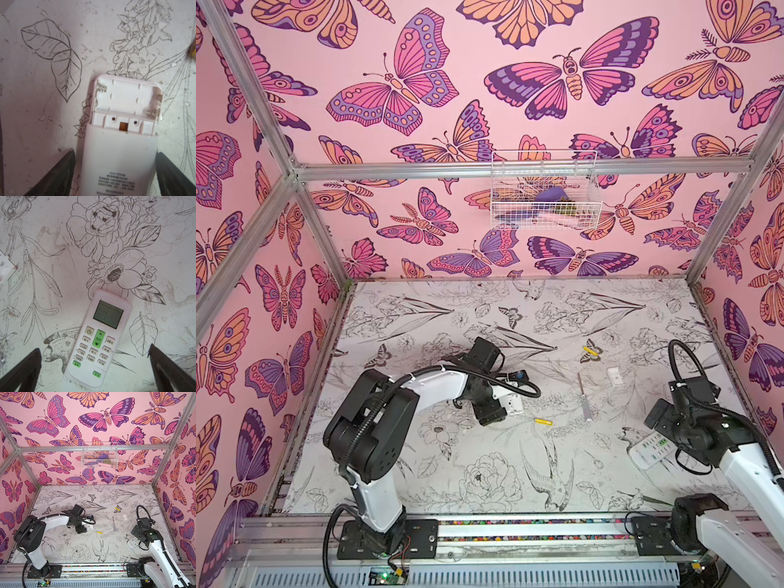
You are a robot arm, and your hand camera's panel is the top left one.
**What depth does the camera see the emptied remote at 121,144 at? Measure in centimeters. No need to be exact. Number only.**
8

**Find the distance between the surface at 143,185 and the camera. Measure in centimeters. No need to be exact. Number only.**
8

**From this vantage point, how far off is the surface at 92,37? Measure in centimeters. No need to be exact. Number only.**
9

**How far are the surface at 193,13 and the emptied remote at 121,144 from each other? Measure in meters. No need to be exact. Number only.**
0.11

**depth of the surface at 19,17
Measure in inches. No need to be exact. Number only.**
4

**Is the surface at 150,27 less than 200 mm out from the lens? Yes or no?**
yes

